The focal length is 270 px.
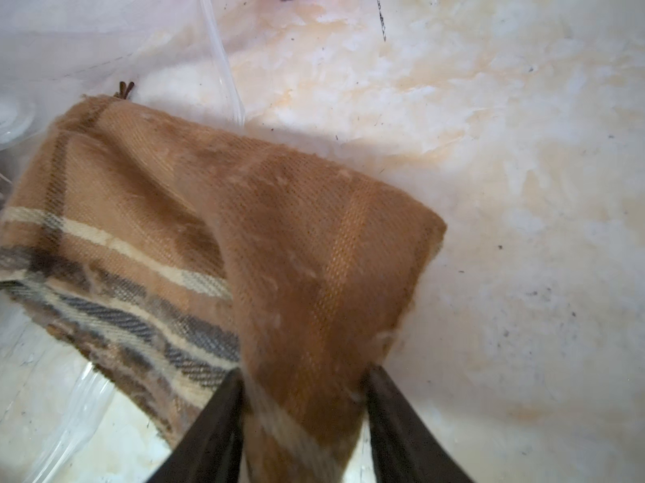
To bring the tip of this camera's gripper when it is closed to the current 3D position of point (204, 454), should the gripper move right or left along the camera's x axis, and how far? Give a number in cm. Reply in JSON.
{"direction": "left", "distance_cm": 2.0}

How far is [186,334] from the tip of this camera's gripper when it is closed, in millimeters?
55

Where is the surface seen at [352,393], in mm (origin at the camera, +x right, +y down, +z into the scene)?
(9, 44, 86)

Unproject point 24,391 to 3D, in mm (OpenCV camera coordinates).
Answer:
(-225, 105, 186)

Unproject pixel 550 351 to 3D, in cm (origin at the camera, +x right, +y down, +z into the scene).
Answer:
(10.5, 4.8, 13.6)

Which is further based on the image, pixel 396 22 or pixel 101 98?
pixel 396 22

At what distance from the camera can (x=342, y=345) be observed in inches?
3.54

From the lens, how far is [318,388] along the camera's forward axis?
0.08 m

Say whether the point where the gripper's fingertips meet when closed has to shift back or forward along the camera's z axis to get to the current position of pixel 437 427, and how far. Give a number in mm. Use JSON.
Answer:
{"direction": "forward", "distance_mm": 41}

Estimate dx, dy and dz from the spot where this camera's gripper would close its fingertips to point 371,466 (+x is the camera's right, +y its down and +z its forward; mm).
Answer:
(31, 53, 40)

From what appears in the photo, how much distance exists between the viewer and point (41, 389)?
0.603 feet

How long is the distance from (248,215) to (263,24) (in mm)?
197

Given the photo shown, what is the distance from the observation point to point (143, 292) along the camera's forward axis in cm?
12.2

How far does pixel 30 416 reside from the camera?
18.1 cm

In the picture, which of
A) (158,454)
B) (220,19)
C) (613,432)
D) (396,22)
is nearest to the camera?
(613,432)

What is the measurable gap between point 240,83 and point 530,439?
0.877ft

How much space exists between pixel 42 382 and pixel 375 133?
292 millimetres

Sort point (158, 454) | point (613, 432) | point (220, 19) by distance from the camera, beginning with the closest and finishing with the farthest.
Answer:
1. point (613, 432)
2. point (158, 454)
3. point (220, 19)

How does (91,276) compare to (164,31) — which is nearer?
(91,276)

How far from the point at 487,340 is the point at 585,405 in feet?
0.14

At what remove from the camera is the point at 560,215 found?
14.8 cm

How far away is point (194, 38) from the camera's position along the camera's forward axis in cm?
23.3

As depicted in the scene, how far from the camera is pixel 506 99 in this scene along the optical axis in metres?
0.17

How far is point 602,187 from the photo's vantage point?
0.15m

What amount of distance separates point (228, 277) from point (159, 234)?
47 millimetres

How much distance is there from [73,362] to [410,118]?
28.3 cm

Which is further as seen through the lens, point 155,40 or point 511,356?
point 155,40
